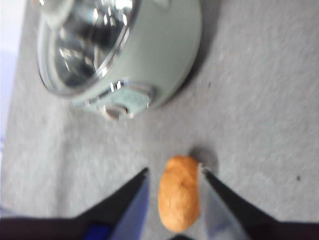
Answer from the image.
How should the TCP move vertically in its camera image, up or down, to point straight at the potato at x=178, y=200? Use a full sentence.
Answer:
In the gripper's camera frame, the direction toward the potato at x=178, y=200 is down.
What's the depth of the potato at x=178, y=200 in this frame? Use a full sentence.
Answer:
The camera depth at the potato at x=178, y=200 is 0.293 m.
